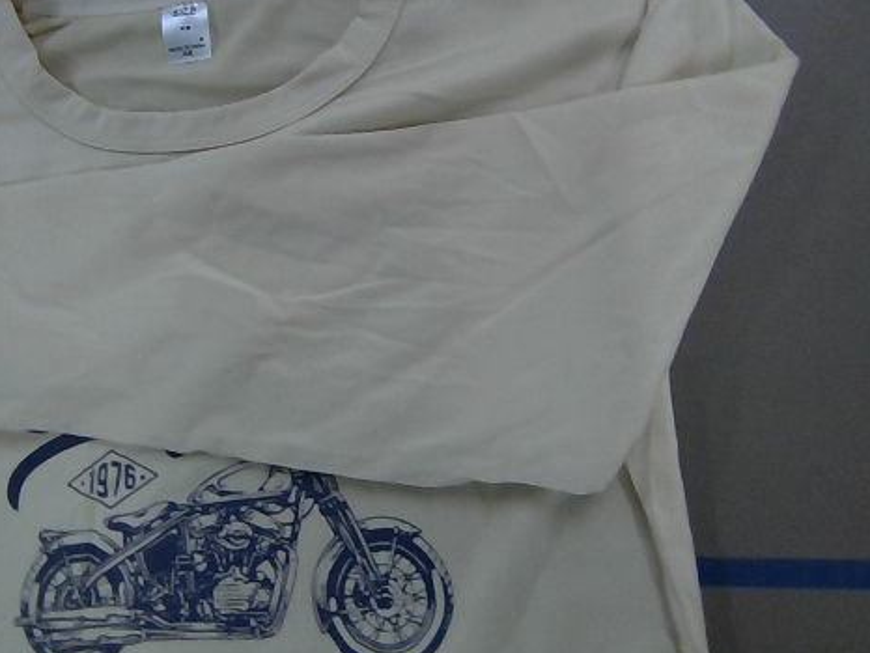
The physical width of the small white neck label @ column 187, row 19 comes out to 2.0 cm.
